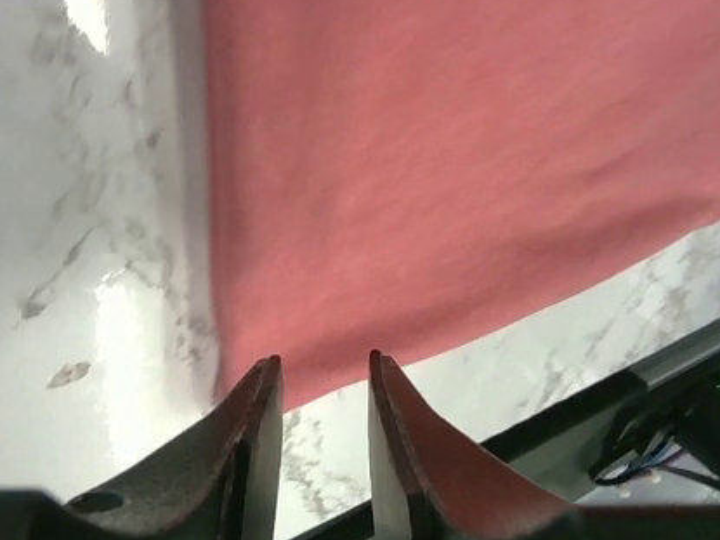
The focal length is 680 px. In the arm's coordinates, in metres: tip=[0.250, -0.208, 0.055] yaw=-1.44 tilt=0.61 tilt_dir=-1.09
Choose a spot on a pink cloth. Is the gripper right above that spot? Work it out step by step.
Pink cloth: at (495, 80)
Going straight down, the gripper lands at: (238, 276)
Gap right in the picture ≈ 0.079 m
Gap up in the picture ≈ 0.036 m
Picture right, in the arm's axes = (cos(yaw), sin(yaw)) = (cos(-1.44), sin(-1.44)) = (0.130, -0.991)
Picture up, in the arm's axes = (-sin(yaw), cos(yaw)) = (0.991, 0.130)
Move = gap right × picture right + gap up × picture up = 0.079 × (0.130, -0.991) + 0.036 × (0.991, 0.130) = (0.046, -0.074) m
Goal = tip + move = (0.250, -0.208) + (0.046, -0.074) = (0.296, -0.282) m
Length of the move = √(0.046² + (-0.074)²) = 0.087 m
Lined up (within 0.02 m)? 0.087 ≥ 0.02, so no
